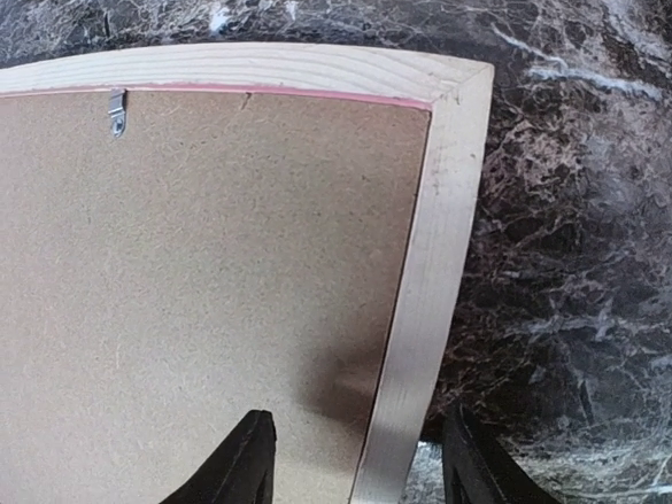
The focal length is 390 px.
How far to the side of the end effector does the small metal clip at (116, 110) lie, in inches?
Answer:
About 3.6 in to the left, I think.
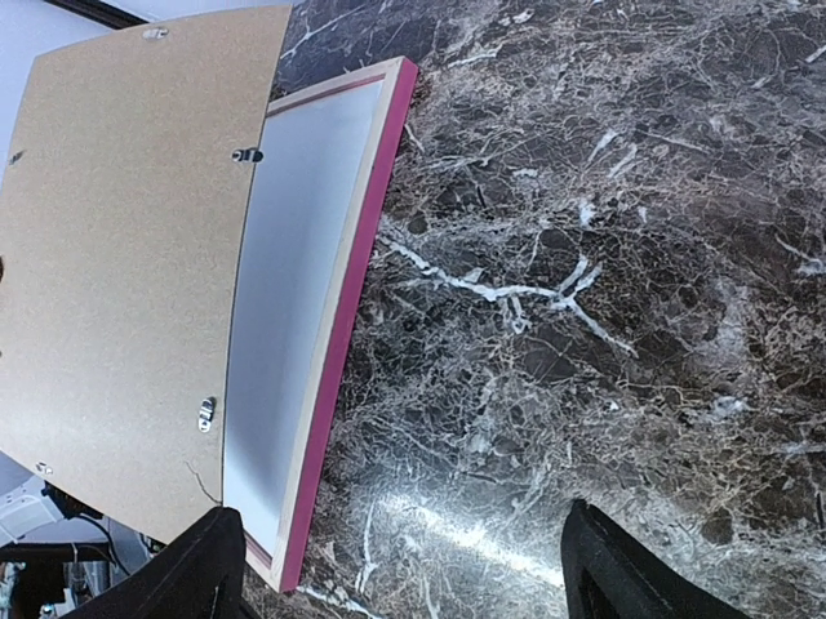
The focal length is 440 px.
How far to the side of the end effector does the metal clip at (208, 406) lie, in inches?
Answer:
About 4.8 in to the left, I think.
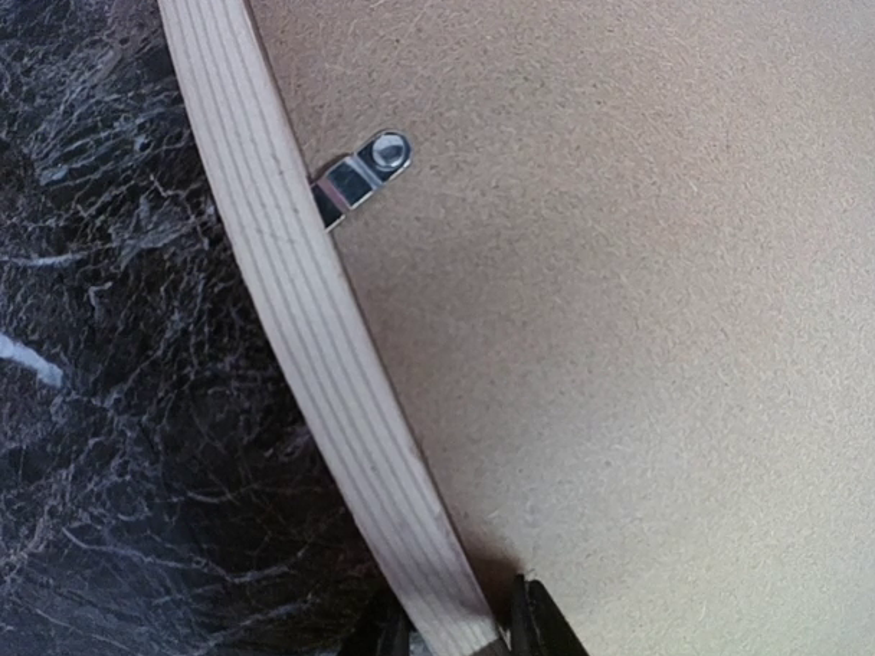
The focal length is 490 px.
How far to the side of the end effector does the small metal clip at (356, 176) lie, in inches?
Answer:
About 0.7 in to the left, I think.
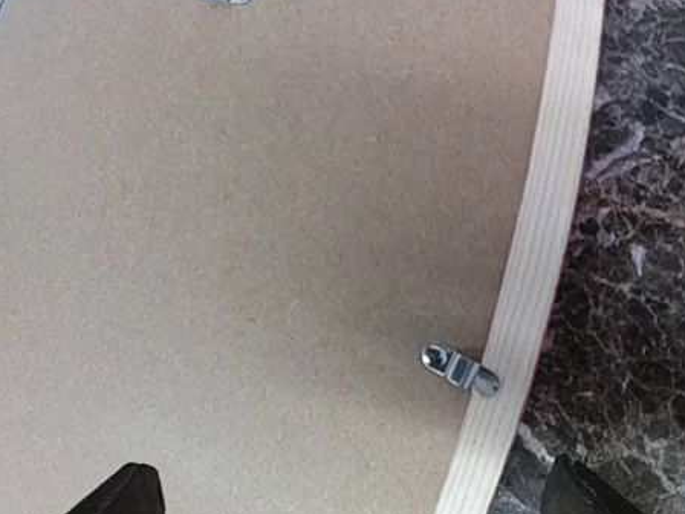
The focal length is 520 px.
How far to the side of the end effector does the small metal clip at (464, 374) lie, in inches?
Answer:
About 1.2 in to the right, I think.
